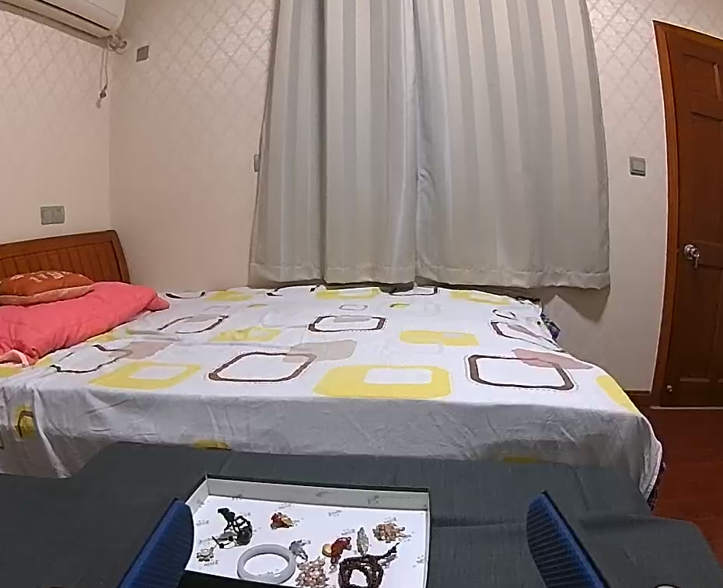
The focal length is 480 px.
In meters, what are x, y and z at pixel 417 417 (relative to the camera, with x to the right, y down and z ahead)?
(0.097, 0.213, 0.806)

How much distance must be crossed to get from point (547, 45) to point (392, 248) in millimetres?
1271

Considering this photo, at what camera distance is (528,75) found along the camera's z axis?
1980mm

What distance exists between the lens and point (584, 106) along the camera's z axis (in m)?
1.965

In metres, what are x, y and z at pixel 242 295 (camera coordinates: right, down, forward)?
(-0.549, -0.003, 2.176)

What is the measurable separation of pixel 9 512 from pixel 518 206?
2109 millimetres

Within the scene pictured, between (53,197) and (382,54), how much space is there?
1721mm

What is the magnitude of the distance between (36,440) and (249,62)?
6.726 ft

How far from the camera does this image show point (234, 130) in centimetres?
230.4

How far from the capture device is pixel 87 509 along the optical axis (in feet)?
1.892

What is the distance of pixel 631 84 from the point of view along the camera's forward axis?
6.430ft

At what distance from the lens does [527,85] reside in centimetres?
198.7

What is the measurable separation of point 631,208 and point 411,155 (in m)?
1.096

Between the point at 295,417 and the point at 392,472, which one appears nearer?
the point at 392,472

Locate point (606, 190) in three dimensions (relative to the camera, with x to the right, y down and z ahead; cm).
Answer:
(114.7, -53.2, 201.9)

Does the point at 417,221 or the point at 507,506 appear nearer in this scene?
the point at 507,506

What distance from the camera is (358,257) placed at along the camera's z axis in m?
2.202

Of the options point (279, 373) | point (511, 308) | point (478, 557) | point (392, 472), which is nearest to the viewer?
point (478, 557)

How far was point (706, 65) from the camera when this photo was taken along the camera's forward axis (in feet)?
6.114

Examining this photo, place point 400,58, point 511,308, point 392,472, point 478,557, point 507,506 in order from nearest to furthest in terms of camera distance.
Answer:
point 478,557 < point 507,506 < point 392,472 < point 511,308 < point 400,58

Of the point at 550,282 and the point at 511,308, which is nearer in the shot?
the point at 511,308

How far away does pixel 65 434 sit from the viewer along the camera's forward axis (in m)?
0.917

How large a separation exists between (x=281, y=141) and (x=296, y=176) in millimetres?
189
